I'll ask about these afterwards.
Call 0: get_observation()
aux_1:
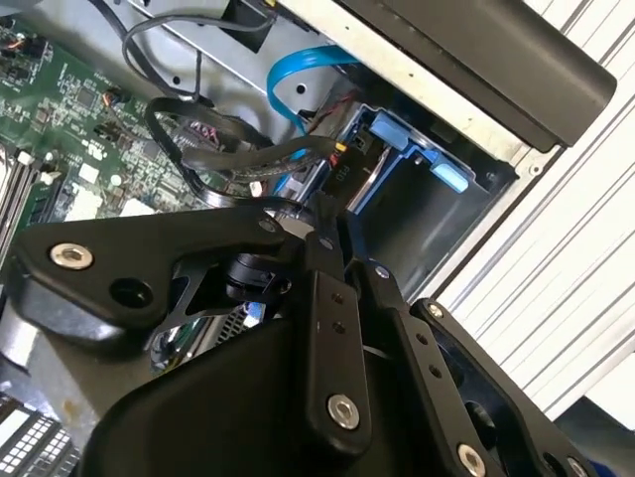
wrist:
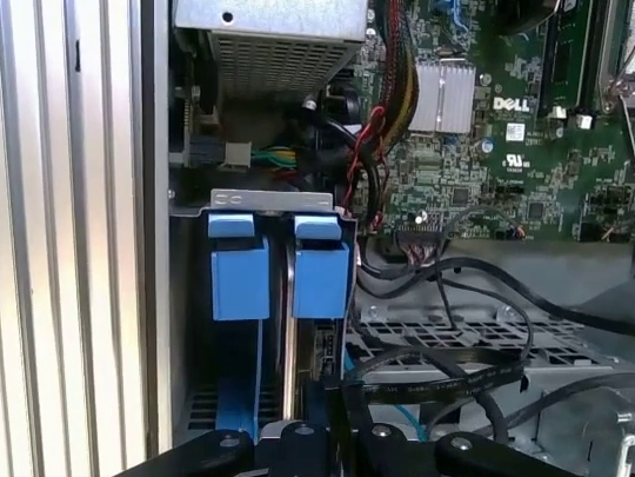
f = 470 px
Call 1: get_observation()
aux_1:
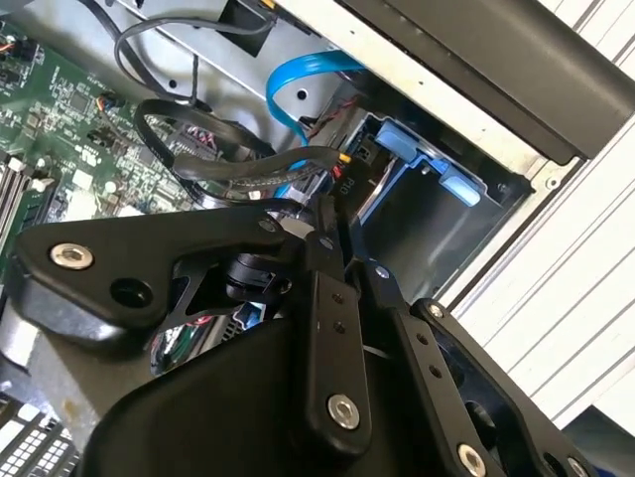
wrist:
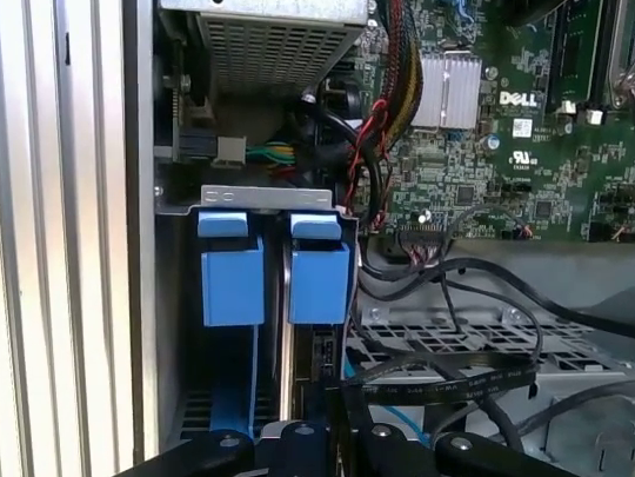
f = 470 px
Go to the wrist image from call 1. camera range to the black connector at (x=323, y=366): 17.2 cm
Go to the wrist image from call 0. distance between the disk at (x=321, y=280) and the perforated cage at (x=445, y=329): 17.2 cm
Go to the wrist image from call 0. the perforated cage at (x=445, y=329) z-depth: 31.6 cm
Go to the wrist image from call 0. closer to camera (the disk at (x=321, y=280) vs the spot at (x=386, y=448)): the spot at (x=386, y=448)
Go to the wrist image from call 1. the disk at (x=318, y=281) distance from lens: 16.2 cm
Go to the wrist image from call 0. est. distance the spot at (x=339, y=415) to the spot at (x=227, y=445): 4.4 cm
